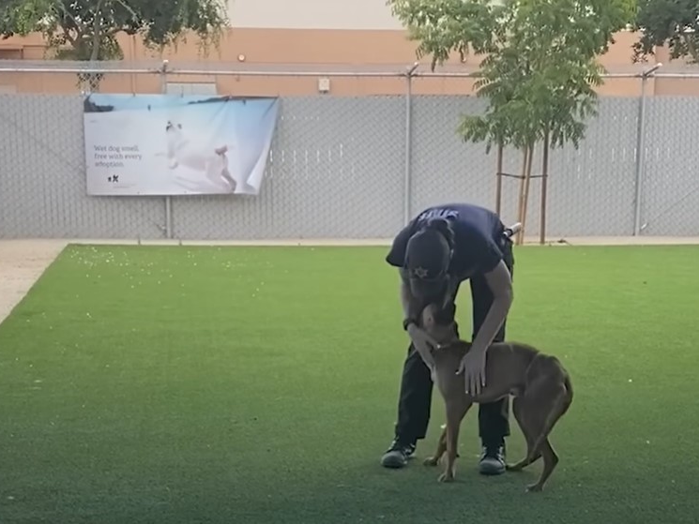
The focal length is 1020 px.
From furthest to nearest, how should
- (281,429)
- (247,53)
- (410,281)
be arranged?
(247,53)
(281,429)
(410,281)

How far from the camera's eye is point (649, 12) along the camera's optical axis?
1927cm

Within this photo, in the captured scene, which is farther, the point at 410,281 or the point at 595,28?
the point at 595,28

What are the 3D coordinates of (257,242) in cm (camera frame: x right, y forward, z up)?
(-126, 1408, 27)

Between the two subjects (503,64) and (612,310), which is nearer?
(612,310)

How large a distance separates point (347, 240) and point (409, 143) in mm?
1631

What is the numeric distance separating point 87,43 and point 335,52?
6512mm

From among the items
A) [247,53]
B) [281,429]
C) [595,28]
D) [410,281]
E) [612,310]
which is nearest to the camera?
[410,281]

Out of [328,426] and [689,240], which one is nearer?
[328,426]

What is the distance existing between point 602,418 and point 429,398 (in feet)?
3.91

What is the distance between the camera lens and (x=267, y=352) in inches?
270

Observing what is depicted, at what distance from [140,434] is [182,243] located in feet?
29.5

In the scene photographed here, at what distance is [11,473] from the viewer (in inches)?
175

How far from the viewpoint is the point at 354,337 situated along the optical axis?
7.34 metres

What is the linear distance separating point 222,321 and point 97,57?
10957mm

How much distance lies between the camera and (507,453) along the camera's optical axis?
4.75m

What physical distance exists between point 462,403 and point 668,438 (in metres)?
1.35

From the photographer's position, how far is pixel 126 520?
154 inches

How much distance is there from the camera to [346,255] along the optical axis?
12315 mm

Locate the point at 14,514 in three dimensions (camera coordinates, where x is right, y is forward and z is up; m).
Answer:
(-1.29, 4.00, -0.97)

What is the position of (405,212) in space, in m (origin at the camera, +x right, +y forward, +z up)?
(0.81, 14.53, 0.71)

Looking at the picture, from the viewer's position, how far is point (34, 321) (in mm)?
7866

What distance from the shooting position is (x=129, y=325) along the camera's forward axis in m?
7.75
